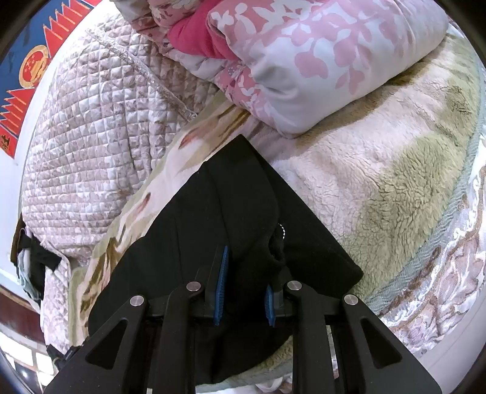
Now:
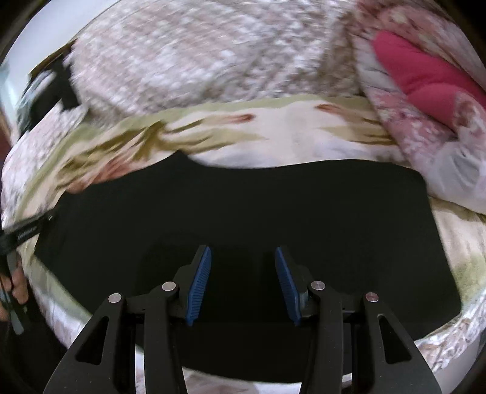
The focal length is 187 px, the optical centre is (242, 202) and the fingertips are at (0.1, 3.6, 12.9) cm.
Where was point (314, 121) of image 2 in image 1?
[176, 167]
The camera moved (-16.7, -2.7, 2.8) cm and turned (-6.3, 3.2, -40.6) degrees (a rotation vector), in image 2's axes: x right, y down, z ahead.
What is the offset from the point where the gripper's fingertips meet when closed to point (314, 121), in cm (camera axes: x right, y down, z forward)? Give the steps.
Same point in image 1: (176, 167)
Lens distortion: too large to triangulate
Depth by eye ≈ 26.1 cm
Right of the camera ≈ 11.5 cm
Down from the camera ≈ -12.9 cm
From the fingertips = (right, down, depth) - fingertips = (11.5, -12.9, 26.1) - (0.1, 3.6, 12.9) = (11.4, -16.5, 13.2) cm
Is that point where the fingertips would close? no
